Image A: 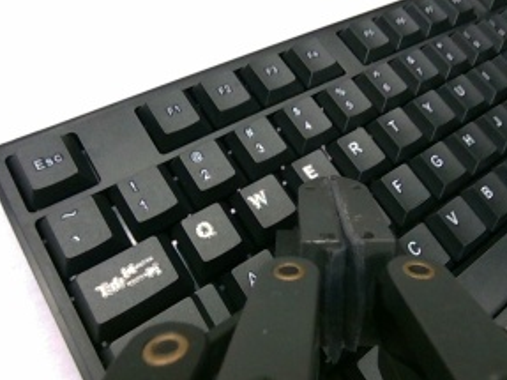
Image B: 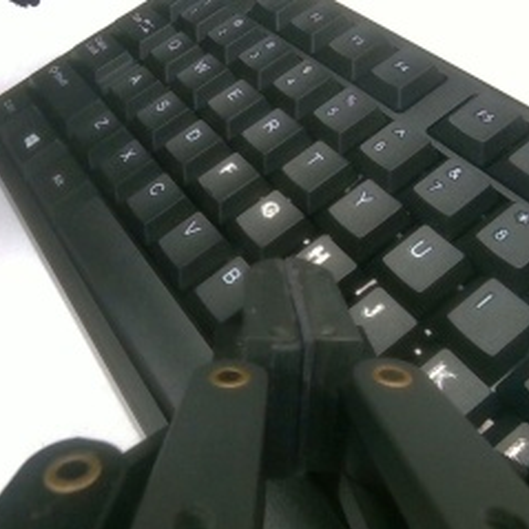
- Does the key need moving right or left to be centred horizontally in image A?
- right
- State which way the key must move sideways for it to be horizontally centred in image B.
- left
